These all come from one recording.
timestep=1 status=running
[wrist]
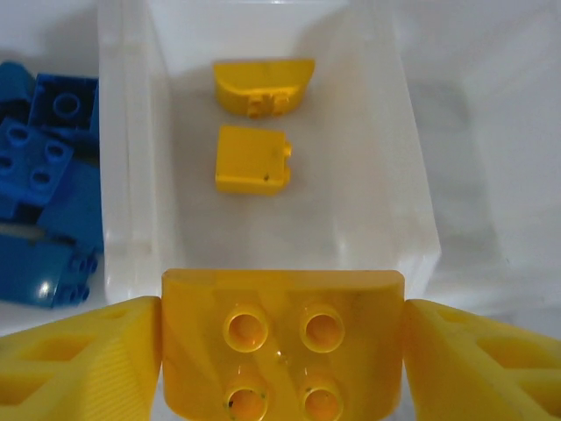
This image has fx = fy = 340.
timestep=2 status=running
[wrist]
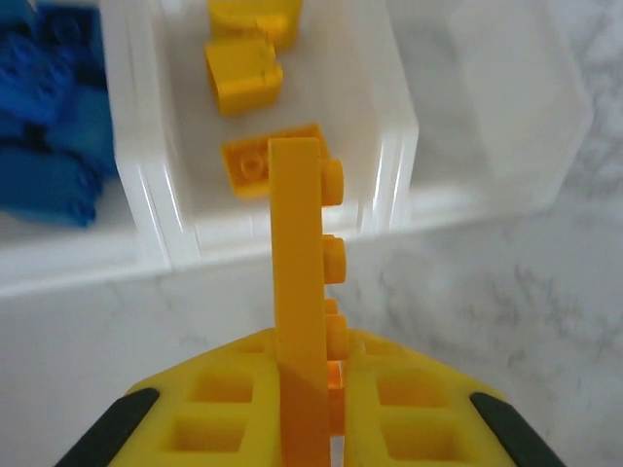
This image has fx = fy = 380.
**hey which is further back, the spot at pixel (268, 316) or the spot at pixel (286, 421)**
The spot at pixel (268, 316).

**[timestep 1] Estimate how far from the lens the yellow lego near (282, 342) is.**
7.8cm.

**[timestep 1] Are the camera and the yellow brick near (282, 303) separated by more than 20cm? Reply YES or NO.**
NO.

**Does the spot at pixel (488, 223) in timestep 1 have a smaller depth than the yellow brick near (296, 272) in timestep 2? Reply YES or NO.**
NO.

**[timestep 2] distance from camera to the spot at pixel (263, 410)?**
6.0cm.

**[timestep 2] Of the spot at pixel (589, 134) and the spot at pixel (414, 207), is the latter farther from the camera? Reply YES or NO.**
NO.

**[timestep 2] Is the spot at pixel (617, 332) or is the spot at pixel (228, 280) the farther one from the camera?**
The spot at pixel (617, 332).

